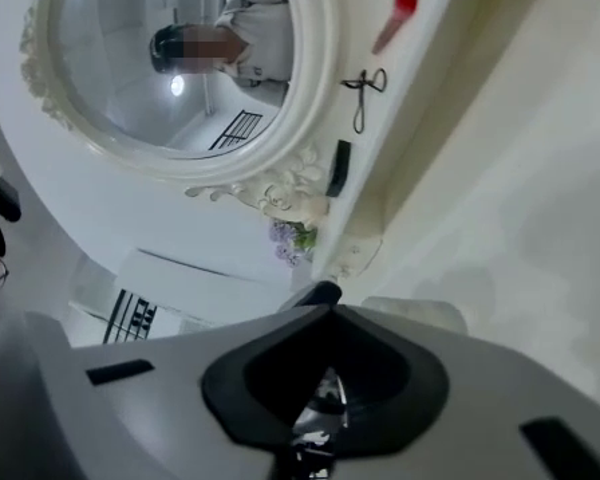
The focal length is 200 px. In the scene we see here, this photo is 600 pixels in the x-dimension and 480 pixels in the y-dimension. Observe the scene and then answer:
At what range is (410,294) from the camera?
0.216 meters

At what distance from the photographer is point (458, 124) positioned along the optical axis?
0.143 meters

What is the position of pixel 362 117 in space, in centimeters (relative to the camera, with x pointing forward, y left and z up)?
(18.2, -6.4, 12.9)

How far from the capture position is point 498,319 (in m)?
0.099

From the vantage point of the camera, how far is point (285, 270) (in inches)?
33.89

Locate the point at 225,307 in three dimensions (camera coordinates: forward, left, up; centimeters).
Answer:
(100.2, 37.4, -34.2)

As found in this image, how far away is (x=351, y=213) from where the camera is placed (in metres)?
0.235

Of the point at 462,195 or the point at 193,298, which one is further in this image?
the point at 193,298

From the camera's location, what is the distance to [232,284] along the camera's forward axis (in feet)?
3.450

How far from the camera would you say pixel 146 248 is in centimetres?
100.0

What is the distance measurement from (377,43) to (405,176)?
0.572 ft

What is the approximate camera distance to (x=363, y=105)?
177 mm

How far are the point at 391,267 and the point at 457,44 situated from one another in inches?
11.51

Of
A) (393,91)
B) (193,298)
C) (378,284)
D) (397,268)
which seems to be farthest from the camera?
(193,298)

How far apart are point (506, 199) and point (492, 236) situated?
31 mm

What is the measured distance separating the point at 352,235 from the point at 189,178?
1.133 ft

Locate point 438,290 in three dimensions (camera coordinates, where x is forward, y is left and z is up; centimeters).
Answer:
(16.9, -13.2, -5.3)

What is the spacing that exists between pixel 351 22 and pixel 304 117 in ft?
0.418

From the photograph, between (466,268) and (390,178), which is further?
(390,178)

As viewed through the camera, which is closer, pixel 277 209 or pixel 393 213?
pixel 393 213

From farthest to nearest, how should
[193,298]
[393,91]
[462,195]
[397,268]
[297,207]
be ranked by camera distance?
[193,298], [297,207], [397,268], [462,195], [393,91]

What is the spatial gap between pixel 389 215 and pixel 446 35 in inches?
9.87

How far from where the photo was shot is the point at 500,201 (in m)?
0.104
